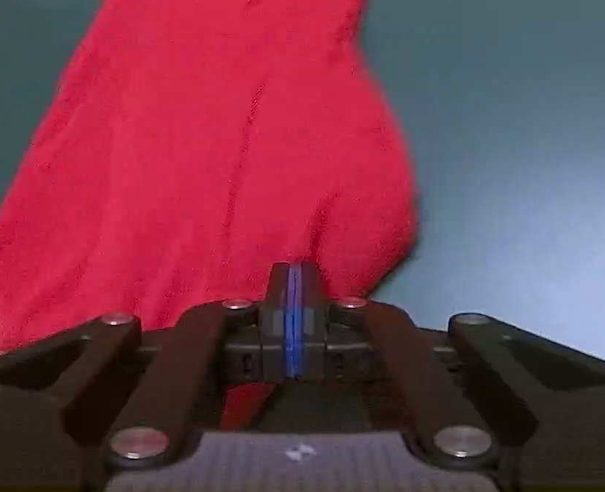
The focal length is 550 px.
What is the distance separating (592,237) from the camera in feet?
0.504

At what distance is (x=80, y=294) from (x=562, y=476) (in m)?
0.177

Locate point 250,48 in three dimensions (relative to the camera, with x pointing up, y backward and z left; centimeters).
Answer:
(8.5, -22.4, 2.3)

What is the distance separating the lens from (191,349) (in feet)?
0.267

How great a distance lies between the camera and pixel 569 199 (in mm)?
160

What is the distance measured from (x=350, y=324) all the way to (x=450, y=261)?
0.077 m

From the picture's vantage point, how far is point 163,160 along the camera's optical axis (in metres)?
0.217

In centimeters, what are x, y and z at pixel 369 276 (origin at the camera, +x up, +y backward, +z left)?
(-1.0, -16.8, -2.1)

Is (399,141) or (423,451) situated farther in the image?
(399,141)

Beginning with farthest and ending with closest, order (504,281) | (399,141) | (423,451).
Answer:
(399,141)
(504,281)
(423,451)

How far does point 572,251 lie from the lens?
15.5 cm

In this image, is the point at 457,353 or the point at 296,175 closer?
the point at 457,353

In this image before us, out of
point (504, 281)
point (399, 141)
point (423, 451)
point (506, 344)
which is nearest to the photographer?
point (423, 451)

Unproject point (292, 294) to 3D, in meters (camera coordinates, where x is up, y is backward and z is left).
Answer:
(-0.010, -0.113, 0.002)

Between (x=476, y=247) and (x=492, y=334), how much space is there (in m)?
0.087

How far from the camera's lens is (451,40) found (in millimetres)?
197

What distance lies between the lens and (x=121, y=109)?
24.0 cm

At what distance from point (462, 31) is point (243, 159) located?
99 mm

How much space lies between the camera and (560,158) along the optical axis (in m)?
0.165

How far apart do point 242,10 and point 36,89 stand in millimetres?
148

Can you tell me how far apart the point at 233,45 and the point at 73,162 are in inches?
3.75

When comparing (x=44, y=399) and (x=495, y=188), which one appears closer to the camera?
(x=44, y=399)

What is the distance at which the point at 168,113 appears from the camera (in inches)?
8.91
